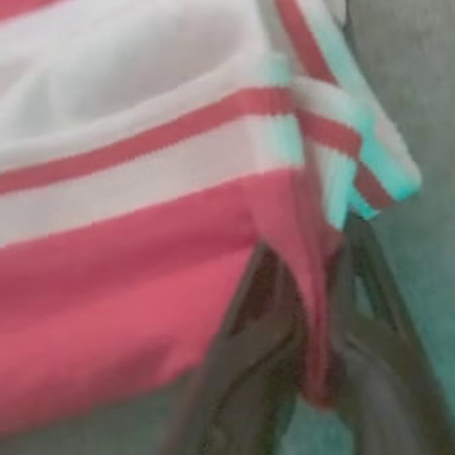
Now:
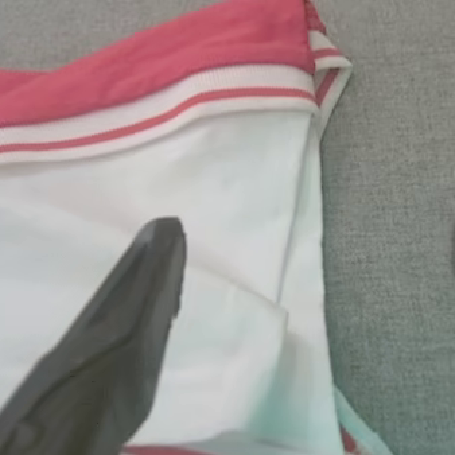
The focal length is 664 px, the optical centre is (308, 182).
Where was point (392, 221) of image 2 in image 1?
out of view
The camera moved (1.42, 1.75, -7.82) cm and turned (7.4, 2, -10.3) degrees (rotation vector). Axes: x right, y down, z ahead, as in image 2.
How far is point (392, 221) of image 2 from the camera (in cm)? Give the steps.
In image 1: out of view, so can't triangulate
Estimated depth ≈ 19.5 cm
